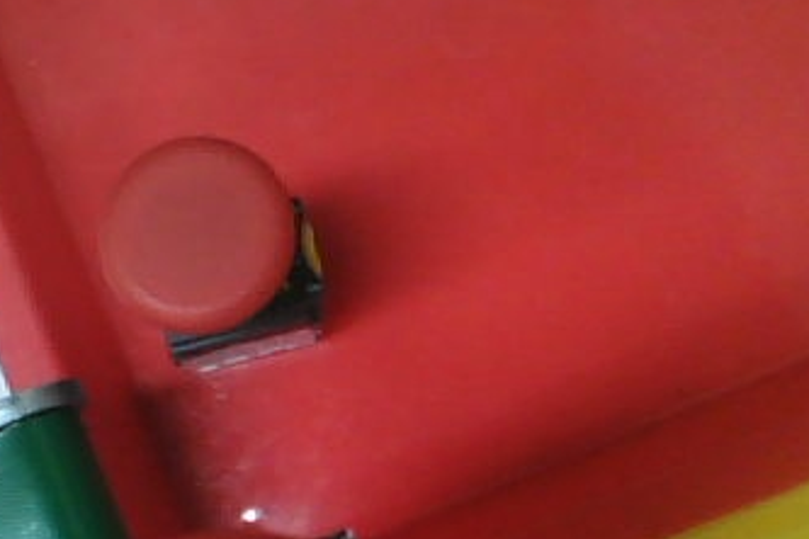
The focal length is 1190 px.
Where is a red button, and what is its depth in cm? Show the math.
Location: (200, 217)
Edges: (164, 325), (235, 147)
Size in the image = √((235 - 164)² + (325 - 147)²) = 192 px
Physical size ≈ 3.5 cm
Depth = focal length × physical size / size in the image = 1190 × 3.5 / 192 = 21.7 cm
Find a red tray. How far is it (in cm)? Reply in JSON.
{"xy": [628, 149], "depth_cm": 27.7}
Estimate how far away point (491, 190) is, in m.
0.279
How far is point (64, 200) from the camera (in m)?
0.292
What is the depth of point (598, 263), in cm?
27.5
